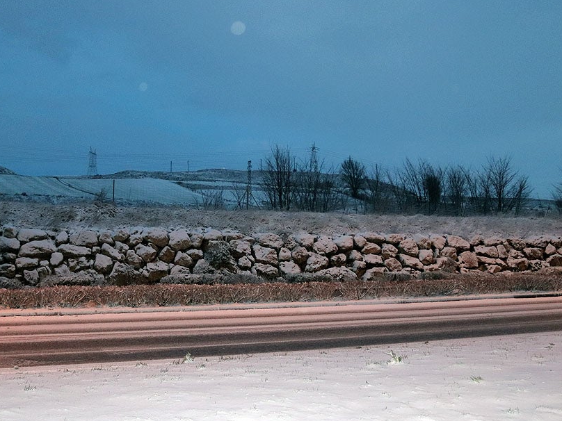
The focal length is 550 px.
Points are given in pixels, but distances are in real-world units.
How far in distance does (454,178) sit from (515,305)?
1839 cm

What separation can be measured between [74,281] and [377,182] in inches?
723

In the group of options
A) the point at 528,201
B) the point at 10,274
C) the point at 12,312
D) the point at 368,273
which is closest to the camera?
the point at 12,312

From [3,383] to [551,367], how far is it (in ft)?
19.3

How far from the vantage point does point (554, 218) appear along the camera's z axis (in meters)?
26.0

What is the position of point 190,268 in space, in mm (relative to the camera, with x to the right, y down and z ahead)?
(-2831, 1826, 17235)

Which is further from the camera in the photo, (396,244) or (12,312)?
(396,244)

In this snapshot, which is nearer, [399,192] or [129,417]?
[129,417]

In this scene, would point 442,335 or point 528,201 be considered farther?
point 528,201

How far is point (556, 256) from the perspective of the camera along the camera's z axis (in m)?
22.5

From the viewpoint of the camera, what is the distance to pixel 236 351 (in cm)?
800

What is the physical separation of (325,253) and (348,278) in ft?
3.66

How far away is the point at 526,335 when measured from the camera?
29.9 feet

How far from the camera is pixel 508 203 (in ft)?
104

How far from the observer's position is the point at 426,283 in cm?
1631

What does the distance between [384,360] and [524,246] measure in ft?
58.1

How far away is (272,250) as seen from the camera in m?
18.3

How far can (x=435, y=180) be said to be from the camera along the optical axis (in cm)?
2973

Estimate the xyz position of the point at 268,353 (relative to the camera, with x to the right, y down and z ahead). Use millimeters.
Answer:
(-173, 2035, 7775)

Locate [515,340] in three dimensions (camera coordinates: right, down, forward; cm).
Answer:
(356, 199, 841)

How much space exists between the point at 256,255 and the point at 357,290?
162 inches

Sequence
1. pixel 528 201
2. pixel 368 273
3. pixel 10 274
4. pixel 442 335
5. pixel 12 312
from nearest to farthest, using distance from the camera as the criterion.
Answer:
pixel 442 335 → pixel 12 312 → pixel 10 274 → pixel 368 273 → pixel 528 201

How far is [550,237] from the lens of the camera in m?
23.0
